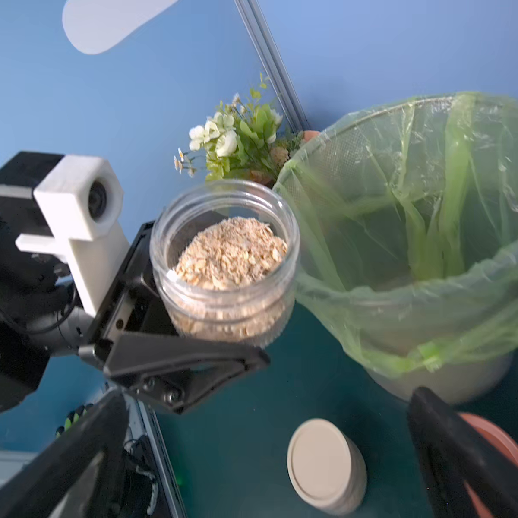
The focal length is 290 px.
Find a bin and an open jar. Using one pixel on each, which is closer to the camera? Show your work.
Bin: at (495, 278), depth ≈ 18.1 cm
Open jar: at (227, 310), depth ≈ 14.0 cm
Comparison: 14.0 < 18.1
Closer to the camera: open jar
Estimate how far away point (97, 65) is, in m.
0.54
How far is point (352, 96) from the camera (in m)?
0.63
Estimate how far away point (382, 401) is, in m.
0.42
